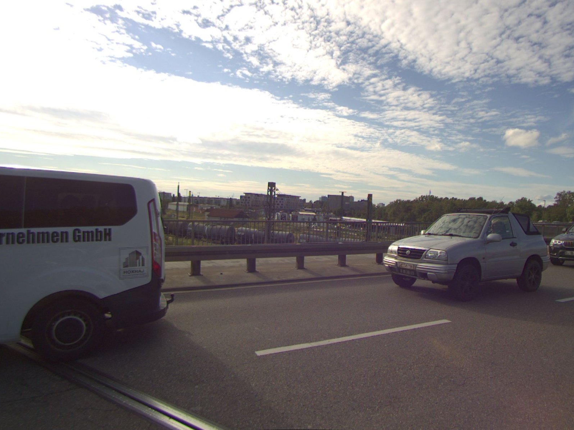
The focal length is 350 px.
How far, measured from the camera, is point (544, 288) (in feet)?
24.3

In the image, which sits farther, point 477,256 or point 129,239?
point 477,256

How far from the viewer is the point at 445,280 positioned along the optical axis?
6674 mm

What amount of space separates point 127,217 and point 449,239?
18.3 feet

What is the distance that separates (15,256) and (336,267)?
277 inches

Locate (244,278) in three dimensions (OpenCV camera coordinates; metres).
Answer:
(-0.94, 1.36, 7.93)

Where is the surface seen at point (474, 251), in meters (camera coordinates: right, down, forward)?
(3.58, 0.67, 6.57)

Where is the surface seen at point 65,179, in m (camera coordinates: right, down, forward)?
(-2.27, -0.35, 3.74)

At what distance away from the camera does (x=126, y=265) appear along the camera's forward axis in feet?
12.9

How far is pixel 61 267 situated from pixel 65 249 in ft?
0.57

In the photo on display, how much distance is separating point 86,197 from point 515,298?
713 centimetres

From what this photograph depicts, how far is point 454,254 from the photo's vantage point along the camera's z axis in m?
6.25

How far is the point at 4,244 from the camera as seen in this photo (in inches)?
135

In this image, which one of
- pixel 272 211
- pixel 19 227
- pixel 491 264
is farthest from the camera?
pixel 272 211

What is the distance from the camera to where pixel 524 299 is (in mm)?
6323

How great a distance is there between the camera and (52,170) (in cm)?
376

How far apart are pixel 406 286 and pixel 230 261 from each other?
4530 millimetres

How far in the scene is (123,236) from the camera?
3.94 metres

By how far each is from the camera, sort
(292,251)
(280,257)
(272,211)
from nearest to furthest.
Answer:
(292,251) < (280,257) < (272,211)

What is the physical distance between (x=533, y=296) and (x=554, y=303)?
1.60ft

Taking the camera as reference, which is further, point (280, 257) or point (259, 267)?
point (280, 257)

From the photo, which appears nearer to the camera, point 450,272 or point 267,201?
point 450,272

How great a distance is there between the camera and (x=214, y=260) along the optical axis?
30.9ft
